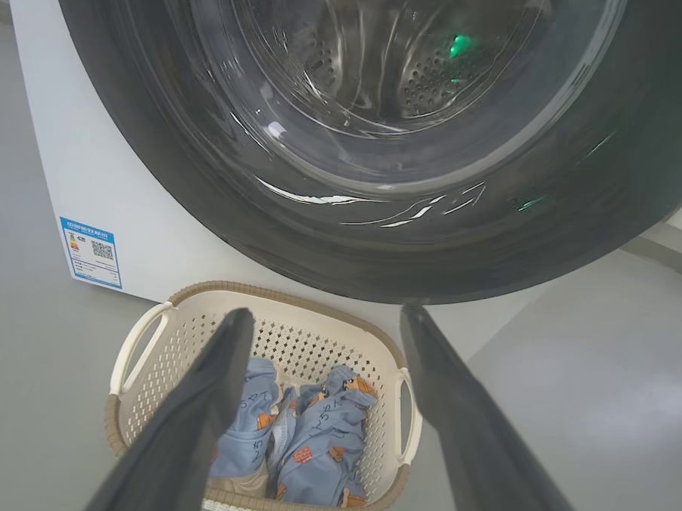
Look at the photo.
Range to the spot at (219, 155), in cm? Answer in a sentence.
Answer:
The depth is 34.8 centimeters.
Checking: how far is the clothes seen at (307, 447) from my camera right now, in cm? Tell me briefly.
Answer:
Roughly 37.9 centimeters from the viewpoint.
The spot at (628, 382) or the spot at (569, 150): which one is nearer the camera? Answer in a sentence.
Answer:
The spot at (569, 150) is closest.
